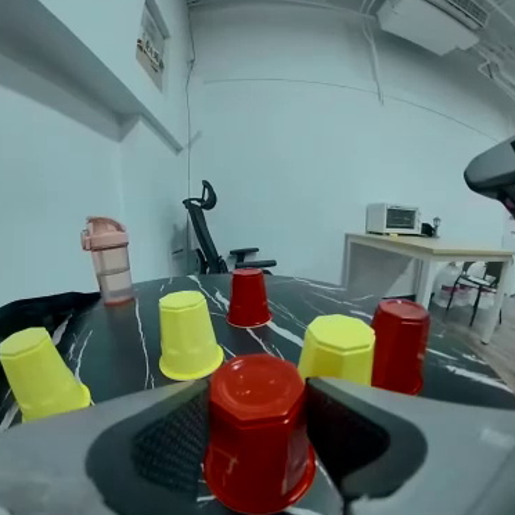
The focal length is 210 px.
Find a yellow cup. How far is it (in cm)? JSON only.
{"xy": [188, 348], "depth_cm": 19.1}
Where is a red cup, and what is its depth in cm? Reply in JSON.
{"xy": [260, 454], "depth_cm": 8.7}
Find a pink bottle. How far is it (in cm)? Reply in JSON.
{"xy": [105, 240], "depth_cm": 35.9}
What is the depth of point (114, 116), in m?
0.771
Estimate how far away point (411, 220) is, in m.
1.508
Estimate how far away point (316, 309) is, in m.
0.351
